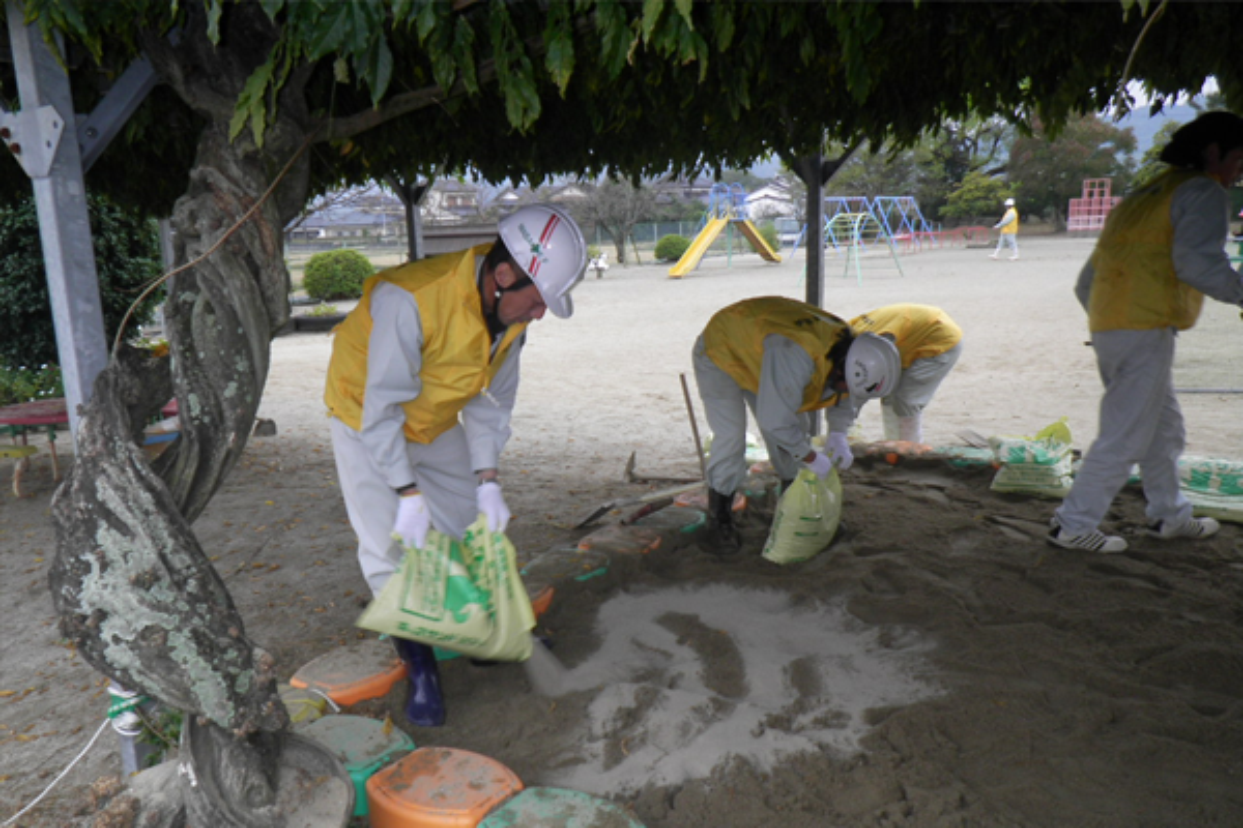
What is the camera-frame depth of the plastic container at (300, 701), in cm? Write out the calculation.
Edge pixels: (279, 684), (329, 710)
True size parallel to the image plane ≈ 17.9 cm
Apparent size = √((329 - 279)² + (710 - 684)²) = 56 px
Focal length ≈ 840 px
Depth = focal length × true size / apparent size = 840 × 17.9 / 56 = 268.5 cm
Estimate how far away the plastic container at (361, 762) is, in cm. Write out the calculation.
Edge pixels: (306, 724), (366, 815)
True size parallel to the image plane ≈ 31.3 cm
Apparent size = √((366 - 306)² + (815 - 724)²) = 109 px
Depth = focal length × true size / apparent size = 840 × 31.3 / 109 = 241.2 cm
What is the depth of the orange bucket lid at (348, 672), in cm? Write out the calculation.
Edge pixels: (289, 684), (396, 651)
True size parallel to the image plane ≈ 37.7 cm
Apparent size = √((396 - 289)² + (684 - 651)²) = 112 px
Depth = focal length × true size / apparent size = 840 × 37.7 / 112 = 282.8 cm
